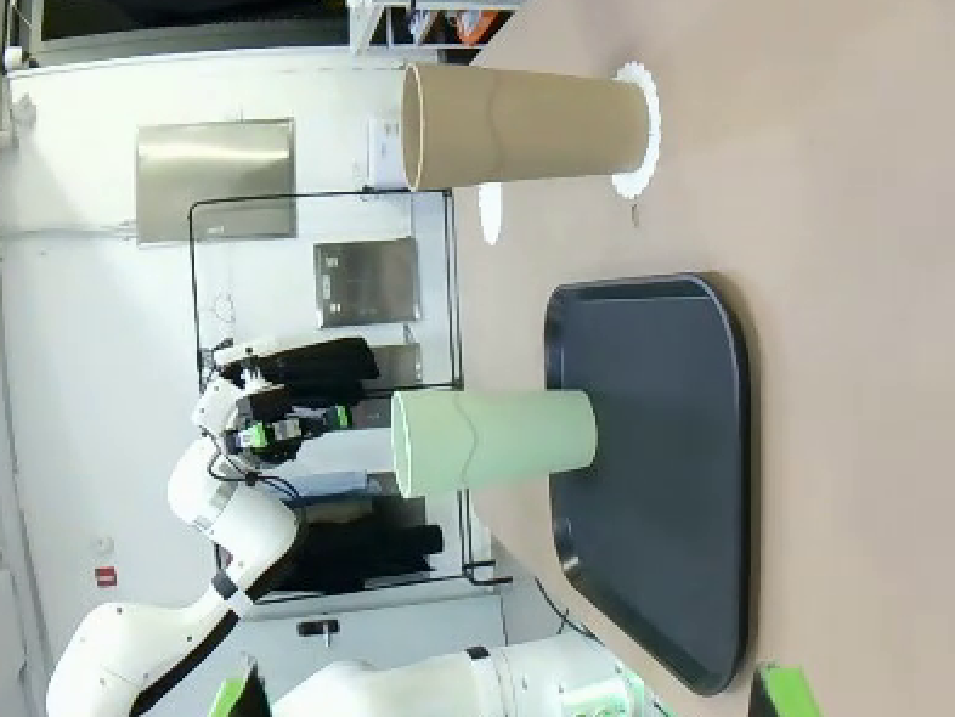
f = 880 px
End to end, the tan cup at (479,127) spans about 165 mm.
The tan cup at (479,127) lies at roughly 533 mm from the camera.
